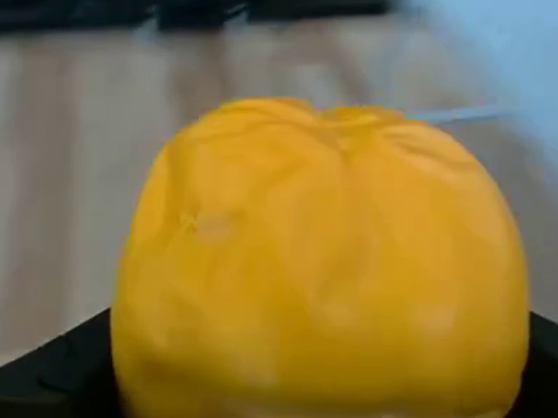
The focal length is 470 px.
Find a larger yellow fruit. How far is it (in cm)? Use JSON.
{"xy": [319, 316], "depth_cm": 6.5}
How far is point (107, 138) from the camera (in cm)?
41.7
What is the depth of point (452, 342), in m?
0.07
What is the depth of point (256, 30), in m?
0.56
